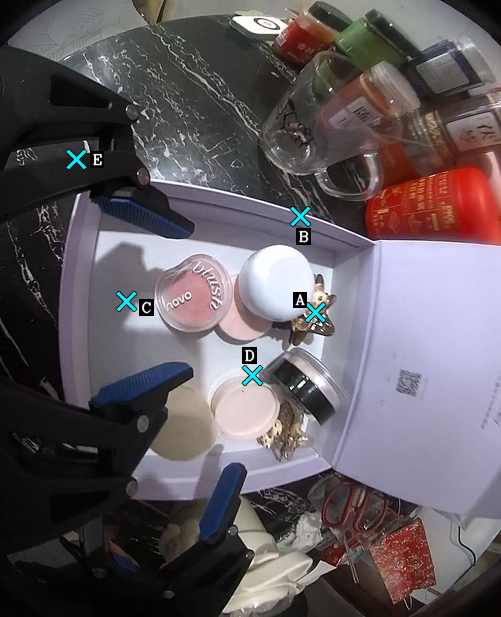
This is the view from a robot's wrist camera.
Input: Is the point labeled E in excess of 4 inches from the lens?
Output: no
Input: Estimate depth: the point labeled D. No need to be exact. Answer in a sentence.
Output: I'd estimate 7 inches.
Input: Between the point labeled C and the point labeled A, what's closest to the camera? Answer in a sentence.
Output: The point labeled C is nearer the lens.
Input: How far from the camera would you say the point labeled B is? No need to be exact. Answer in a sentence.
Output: I'd say 5 inches.
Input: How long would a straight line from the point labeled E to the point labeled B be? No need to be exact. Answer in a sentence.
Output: They're about 5 inches apart.
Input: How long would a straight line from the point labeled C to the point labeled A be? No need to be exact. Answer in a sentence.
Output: I get 5 inches.
